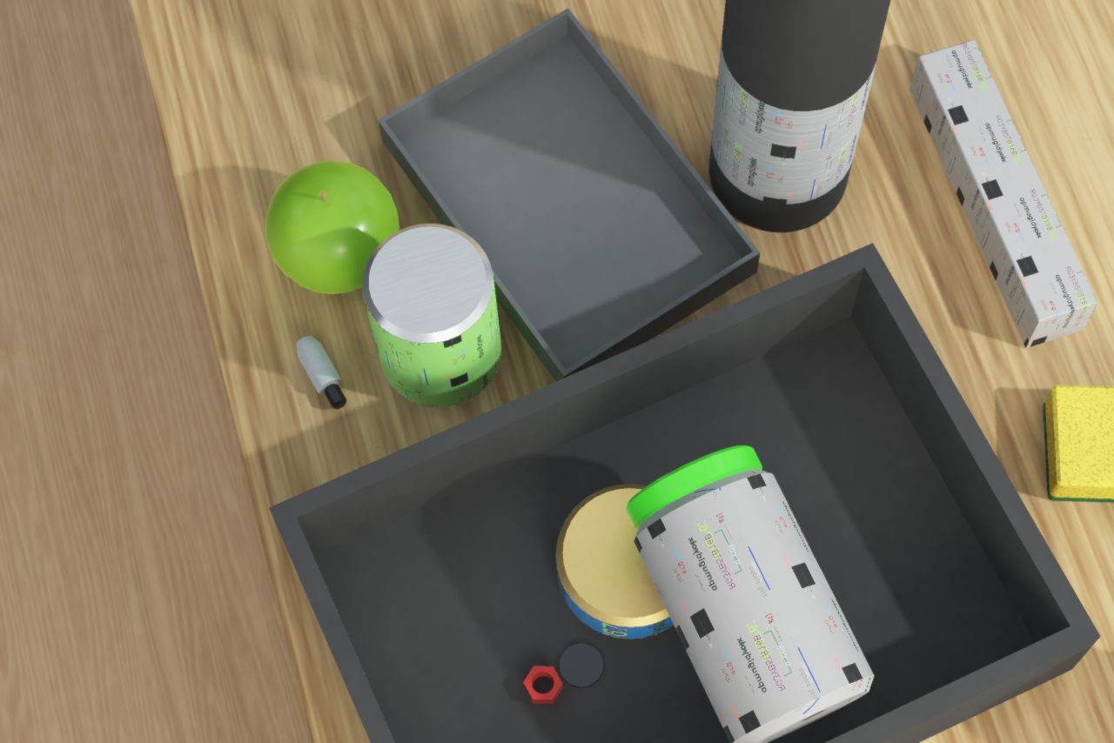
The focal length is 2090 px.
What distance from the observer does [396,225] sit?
1.263 m

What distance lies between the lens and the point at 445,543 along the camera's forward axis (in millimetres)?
1231

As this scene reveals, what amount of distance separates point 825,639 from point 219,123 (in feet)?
1.728

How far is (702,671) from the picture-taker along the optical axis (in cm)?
111.7

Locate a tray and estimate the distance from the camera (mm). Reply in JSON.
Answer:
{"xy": [569, 197], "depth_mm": 1314}

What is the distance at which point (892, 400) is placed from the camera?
4.129 ft

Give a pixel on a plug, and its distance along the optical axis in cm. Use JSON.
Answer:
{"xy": [321, 371], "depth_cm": 125.9}

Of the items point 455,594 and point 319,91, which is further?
point 319,91

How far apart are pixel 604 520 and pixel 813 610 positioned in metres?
0.150

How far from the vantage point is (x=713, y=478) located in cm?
111.9

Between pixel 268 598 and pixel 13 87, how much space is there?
1.999 feet

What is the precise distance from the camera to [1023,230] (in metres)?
1.254

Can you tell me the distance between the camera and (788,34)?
3.576 ft

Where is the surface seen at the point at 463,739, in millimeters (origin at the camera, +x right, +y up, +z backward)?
(-53, -209, -1187)

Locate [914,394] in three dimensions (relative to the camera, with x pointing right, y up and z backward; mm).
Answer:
(209, -13, -1224)

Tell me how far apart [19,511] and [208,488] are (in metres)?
0.177

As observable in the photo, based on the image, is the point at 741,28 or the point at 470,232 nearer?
the point at 741,28

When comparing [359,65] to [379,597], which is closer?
[379,597]

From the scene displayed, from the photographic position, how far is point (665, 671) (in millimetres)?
1200
